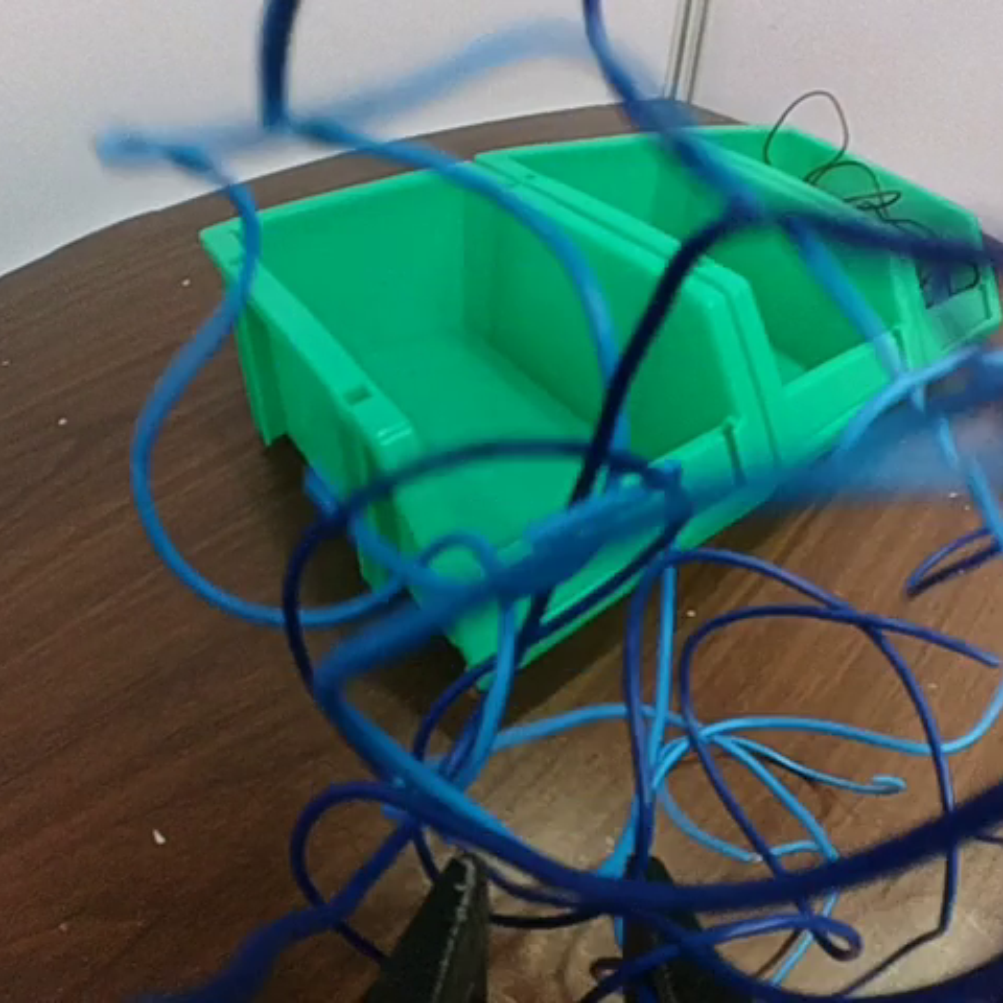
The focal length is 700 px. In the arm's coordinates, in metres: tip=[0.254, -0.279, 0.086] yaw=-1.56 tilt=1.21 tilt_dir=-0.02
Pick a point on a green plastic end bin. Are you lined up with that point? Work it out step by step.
Green plastic end bin: pixel (412, 324)
Spot straight below the gripper: (529, 963)
Gap right in the picture ≈ -0.058 m
Gap up in the picture ≈ 0.242 m
Picture right, in the arm's axes = (cos(yaw), sin(yaw)) = (cos(-1.56), sin(-1.56)) = (0.011, -1.000)
Picture up, in the arm's axes = (-sin(yaw), cos(yaw)) = (1.000, 0.011)
Move = gap right × picture right + gap up × picture up = -0.058 × (0.011, -1.000) + 0.242 × (1.000, 0.011) = (0.241, 0.061) m
Target = tip + move = (0.254, -0.279) + (0.241, 0.061) = (0.495, -0.218) m
Distance to move = √(0.241² + 0.061²) = 0.249 m
Lined up (within 0.02 m)? 0.249 ≥ 0.02, so no
